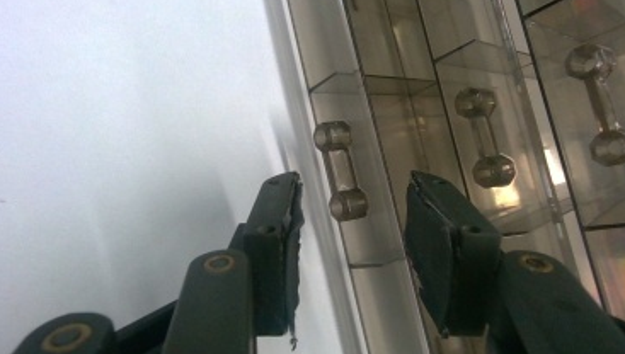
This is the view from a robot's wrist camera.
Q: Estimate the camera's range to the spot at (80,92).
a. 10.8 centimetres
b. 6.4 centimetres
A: a. 10.8 centimetres
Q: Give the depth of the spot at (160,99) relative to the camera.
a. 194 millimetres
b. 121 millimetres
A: b. 121 millimetres
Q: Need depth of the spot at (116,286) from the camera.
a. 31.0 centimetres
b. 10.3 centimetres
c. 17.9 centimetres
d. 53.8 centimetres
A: b. 10.3 centimetres
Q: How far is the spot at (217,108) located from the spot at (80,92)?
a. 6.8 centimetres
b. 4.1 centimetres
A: b. 4.1 centimetres
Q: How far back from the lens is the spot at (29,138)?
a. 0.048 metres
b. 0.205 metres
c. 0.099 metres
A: c. 0.099 metres
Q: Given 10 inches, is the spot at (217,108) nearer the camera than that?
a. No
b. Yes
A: b. Yes
